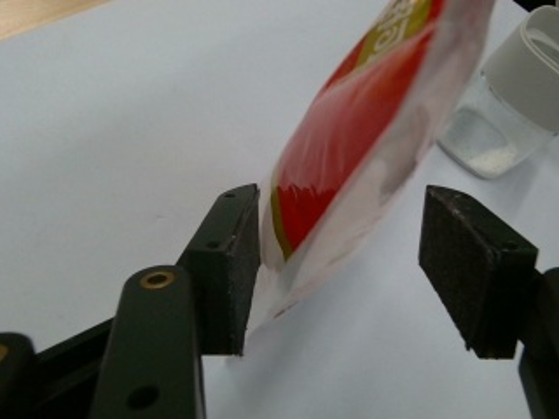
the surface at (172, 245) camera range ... 8.7 inches
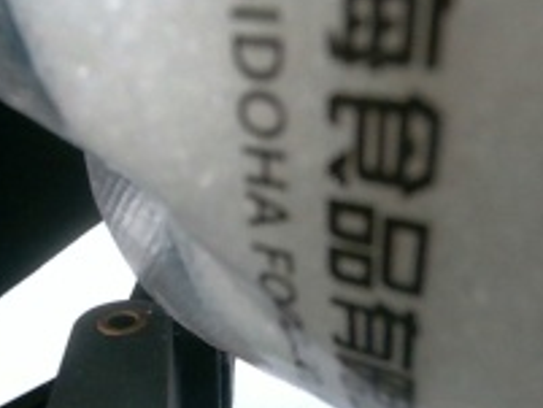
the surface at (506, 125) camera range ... 1.4 inches
